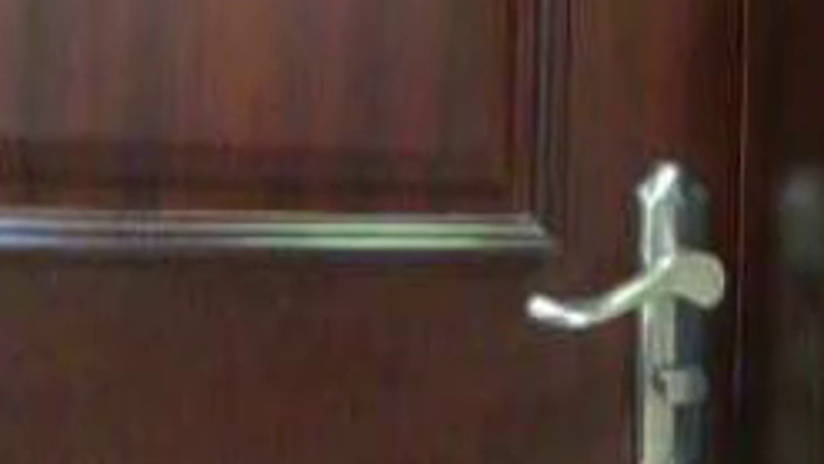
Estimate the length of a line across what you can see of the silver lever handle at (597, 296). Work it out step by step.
True span ≈ 11.2 cm
Opposite edges: (527, 308), (724, 275)
Span in the image = √((724 - 527)² + (308 - 275)²) = 200 px
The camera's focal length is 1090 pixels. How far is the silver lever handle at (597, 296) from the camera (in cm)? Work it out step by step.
Distance = focal length × true span / span in the image = 1090 × 11.2 / 200 = 61.0 cm
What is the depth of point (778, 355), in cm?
61.6
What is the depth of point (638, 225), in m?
0.65
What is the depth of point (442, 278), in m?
0.62
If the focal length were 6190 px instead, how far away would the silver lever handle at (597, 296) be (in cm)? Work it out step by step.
Distance = focal length × true span / span in the image = 6190 × 11.2 / 200 = 346.6 cm
